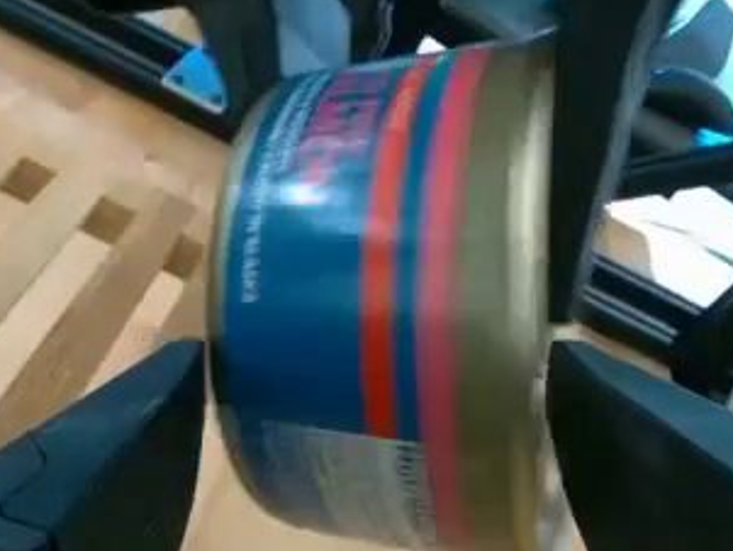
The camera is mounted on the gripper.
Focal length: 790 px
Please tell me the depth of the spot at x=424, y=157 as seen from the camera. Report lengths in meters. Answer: 0.105
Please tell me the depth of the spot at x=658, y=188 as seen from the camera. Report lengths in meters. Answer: 0.533
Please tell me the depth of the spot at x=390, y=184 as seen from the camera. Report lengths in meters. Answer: 0.104
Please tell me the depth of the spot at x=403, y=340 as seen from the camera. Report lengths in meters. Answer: 0.101
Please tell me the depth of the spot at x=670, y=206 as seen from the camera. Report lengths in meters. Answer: 0.795
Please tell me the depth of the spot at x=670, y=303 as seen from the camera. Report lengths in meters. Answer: 0.637
